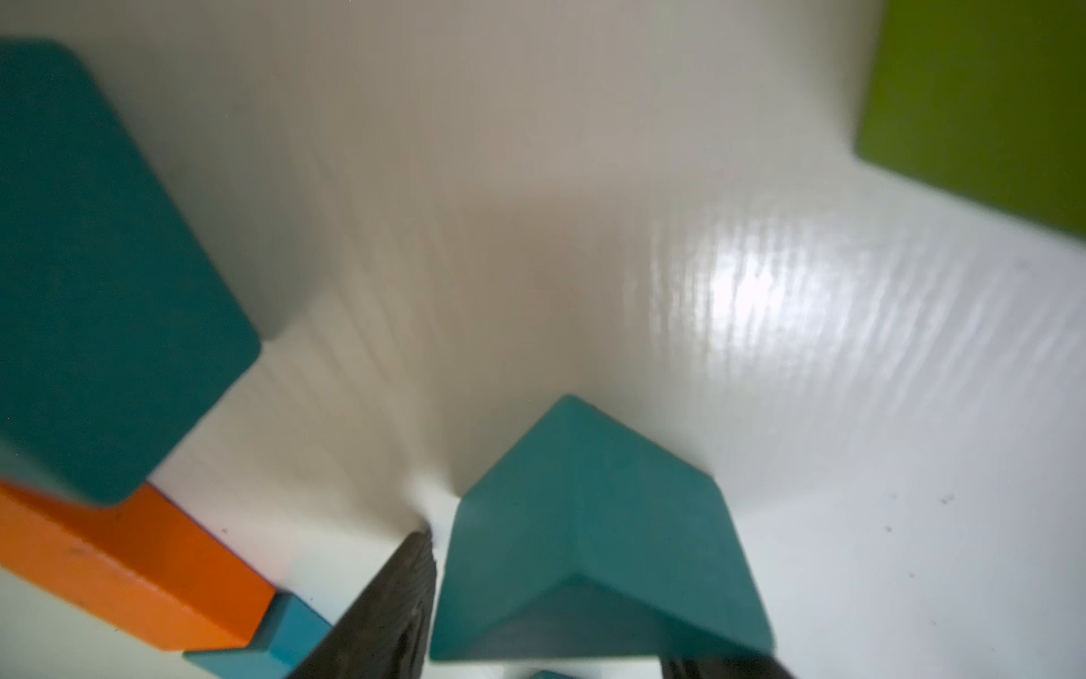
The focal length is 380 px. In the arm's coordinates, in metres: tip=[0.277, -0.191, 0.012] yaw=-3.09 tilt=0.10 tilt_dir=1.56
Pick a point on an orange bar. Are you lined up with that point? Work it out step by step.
Orange bar: at (130, 559)
Where the gripper would land: (542, 542)
Offset right in the image: about -0.090 m
Offset up in the image: about 0.011 m, after correcting for the viewing angle (in raw pixels, the point is below the landing spot)
Image right, in the arm's axes = (cos(yaw), sin(yaw)) = (cos(-3.09), sin(-3.09)) = (-0.999, -0.052)
Image up, in the arm's axes = (-sin(yaw), cos(yaw)) = (0.052, -0.999)
Move = offset right * image right + offset up * image up = -0.090 * (-0.999, -0.052) + 0.011 * (0.052, -0.999) = (0.090, -0.006) m
New position = tip + move = (0.277, -0.191) + (0.090, -0.006) = (0.367, -0.197) m
Distance to move = sqrt(0.090^2 + (-0.006)^2) = 0.090 m
Lined up (within 0.02 m)? 0.090 >= 0.02, so no
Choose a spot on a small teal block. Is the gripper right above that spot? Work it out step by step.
Small teal block: at (292, 630)
Where the gripper would land: (542, 542)
Offset right in the image: about -0.075 m
Offset up in the image: about -0.038 m
Image right, in the arm's axes = (cos(yaw), sin(yaw)) = (cos(-3.09), sin(-3.09)) = (-0.999, -0.052)
Image up, in the arm's axes = (-sin(yaw), cos(yaw)) = (0.052, -0.999)
Move = offset right * image right + offset up * image up = -0.075 * (-0.999, -0.052) + (-0.038) * (0.052, -0.999) = (0.073, 0.042) m
New position = tip + move = (0.277, -0.191) + (0.073, 0.042) = (0.350, -0.149) m
Distance to move = sqrt(0.073^2 + 0.042^2) = 0.084 m
Lined up (within 0.02 m)? 0.084 >= 0.02, so no
